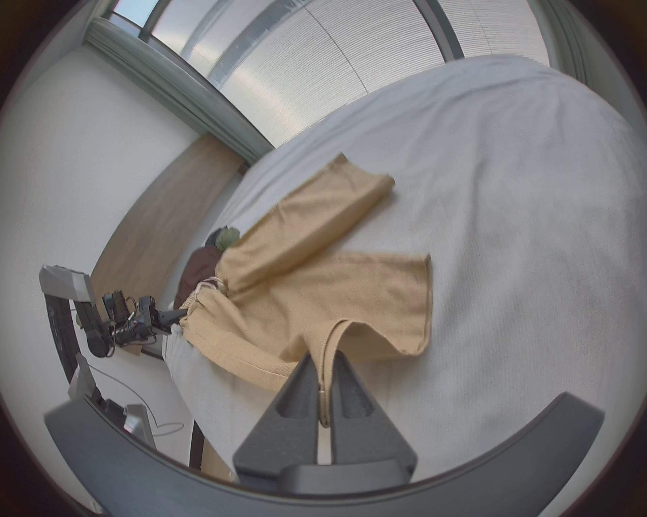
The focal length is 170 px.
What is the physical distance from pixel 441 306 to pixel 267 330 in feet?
0.743

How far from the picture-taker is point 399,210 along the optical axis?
0.718 ft

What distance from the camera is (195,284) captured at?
475 millimetres

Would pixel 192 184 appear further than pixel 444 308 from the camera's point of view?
Yes

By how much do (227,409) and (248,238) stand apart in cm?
38.9

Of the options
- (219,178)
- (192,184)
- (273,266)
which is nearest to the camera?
(273,266)

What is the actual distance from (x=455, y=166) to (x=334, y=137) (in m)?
0.450

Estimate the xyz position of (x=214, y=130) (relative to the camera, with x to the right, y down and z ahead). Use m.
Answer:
(-0.811, -0.952, 0.986)

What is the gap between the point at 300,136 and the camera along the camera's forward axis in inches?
33.64

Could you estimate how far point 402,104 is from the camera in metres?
0.386

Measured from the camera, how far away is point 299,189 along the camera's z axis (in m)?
0.407

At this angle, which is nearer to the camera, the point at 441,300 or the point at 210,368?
the point at 441,300

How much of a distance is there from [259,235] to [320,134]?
0.537 metres

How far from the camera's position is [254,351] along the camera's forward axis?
166 mm

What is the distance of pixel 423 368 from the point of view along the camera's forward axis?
12.3 cm

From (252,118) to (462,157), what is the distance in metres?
1.426

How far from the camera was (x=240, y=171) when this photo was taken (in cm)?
124.1

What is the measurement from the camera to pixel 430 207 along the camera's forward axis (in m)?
0.191

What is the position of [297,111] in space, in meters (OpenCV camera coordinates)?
(-0.179, -1.011, 0.976)

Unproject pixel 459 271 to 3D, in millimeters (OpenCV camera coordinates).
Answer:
(130, 13, 141)

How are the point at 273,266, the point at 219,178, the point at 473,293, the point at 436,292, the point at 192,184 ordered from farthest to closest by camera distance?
the point at 219,178 → the point at 192,184 → the point at 273,266 → the point at 436,292 → the point at 473,293

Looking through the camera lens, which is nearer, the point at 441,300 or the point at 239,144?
the point at 441,300

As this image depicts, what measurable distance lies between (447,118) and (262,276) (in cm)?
48.3
